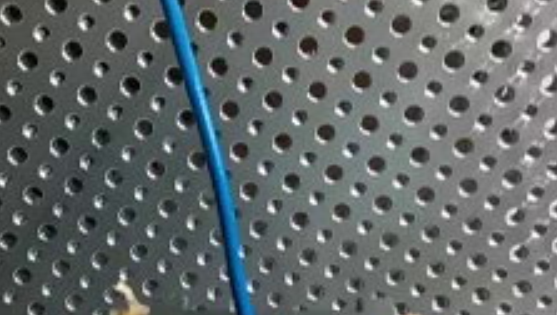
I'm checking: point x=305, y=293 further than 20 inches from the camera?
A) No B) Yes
A) No
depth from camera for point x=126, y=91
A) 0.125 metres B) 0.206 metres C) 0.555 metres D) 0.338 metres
D) 0.338 metres
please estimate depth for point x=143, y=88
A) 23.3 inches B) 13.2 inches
B) 13.2 inches
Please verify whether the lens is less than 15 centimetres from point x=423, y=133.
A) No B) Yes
A) No
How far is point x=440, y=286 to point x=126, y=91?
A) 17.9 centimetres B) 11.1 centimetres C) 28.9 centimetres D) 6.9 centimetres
A) 17.9 centimetres
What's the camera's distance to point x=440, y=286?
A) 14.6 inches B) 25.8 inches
A) 14.6 inches
